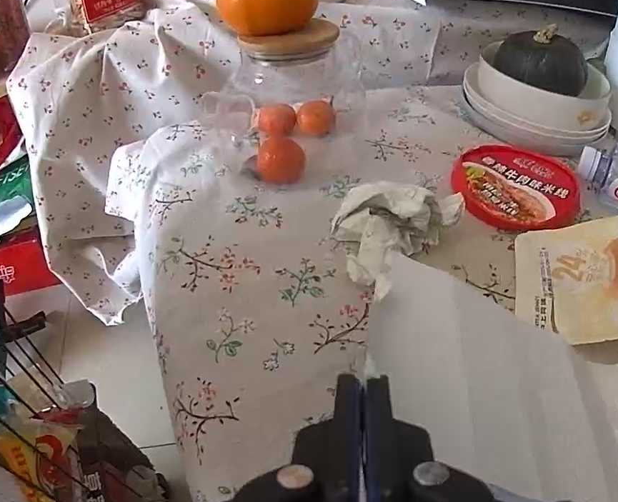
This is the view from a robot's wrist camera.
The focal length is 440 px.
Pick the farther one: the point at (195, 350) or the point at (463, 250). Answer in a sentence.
In this photo, of the point at (195, 350) and the point at (463, 250), the more distant one is the point at (463, 250).

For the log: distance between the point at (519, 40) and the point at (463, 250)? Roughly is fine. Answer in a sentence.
Measured point to point, the point at (519, 40) and the point at (463, 250) are 0.25 m apart.

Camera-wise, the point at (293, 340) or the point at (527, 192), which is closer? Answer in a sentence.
Looking at the point at (293, 340) and the point at (527, 192), what sits nearer the lens is the point at (293, 340).

